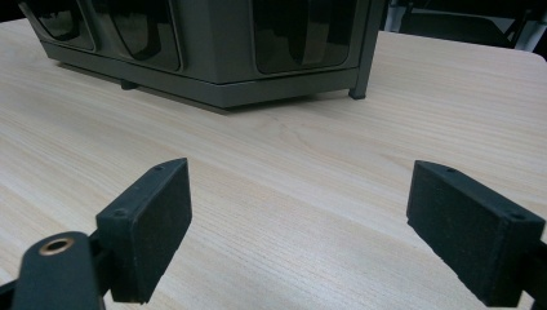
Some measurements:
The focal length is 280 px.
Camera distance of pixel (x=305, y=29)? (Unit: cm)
14 centimetres
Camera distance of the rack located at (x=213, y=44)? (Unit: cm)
15 centimetres
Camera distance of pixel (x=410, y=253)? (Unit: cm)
10 centimetres
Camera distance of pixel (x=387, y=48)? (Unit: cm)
30 centimetres
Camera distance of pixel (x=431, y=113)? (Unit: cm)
18 centimetres
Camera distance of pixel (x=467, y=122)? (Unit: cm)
18 centimetres
